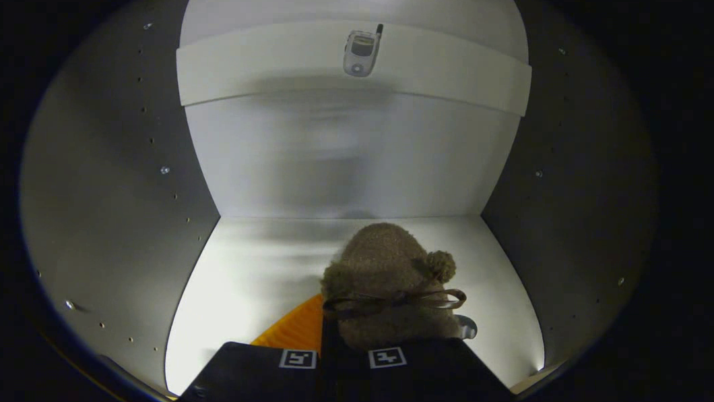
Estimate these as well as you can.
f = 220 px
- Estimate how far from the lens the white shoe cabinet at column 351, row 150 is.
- The distance from the camera to the white shoe cabinet at column 351, row 150 comes out to 18.4 centimeters.
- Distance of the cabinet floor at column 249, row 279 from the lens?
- The cabinet floor at column 249, row 279 appears at a camera distance of 15.6 centimeters.
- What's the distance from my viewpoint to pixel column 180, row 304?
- From the lens, pixel column 180, row 304 is about 12.2 centimeters away.
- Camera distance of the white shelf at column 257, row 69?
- Measured from the camera, the white shelf at column 257, row 69 is 12.8 centimeters away.
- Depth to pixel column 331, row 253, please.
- The distance from the camera to pixel column 331, row 253 comes out to 19.2 centimeters.
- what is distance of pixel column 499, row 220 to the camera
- Seen from the camera, pixel column 499, row 220 lies at a depth of 22.2 centimeters.
